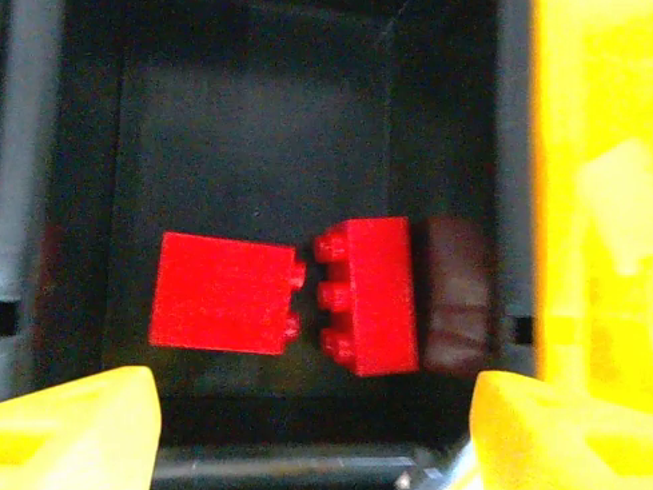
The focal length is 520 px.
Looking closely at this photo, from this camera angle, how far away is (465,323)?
5.50 inches

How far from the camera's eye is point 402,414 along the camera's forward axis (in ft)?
0.57

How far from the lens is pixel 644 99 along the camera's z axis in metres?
0.22

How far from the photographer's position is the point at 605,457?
73mm

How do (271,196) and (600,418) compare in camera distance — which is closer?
(600,418)

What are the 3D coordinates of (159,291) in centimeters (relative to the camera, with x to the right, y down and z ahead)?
(-4.7, 1.3, 14.5)

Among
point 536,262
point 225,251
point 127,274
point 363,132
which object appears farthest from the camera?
point 363,132

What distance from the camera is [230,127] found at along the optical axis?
18.7cm

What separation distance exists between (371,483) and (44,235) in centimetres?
11.6

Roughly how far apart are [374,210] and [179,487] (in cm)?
11.3

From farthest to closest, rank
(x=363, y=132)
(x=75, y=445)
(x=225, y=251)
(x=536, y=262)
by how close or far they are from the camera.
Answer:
(x=363, y=132), (x=225, y=251), (x=536, y=262), (x=75, y=445)

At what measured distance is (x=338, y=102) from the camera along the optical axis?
0.647 ft

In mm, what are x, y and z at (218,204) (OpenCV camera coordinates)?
(-38, -14, 184)

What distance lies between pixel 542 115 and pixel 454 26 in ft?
0.14

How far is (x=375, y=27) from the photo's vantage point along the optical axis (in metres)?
0.20

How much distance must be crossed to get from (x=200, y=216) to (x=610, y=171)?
0.15 m

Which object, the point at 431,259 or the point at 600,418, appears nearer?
the point at 600,418

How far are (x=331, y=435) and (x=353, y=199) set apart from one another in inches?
3.32

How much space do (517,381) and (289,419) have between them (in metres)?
0.09

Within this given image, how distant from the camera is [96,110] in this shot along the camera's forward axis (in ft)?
0.47

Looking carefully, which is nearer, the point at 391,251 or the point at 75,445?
the point at 75,445

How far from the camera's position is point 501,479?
0.08 m

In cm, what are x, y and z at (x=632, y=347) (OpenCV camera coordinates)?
(11.9, 4.0, 20.7)
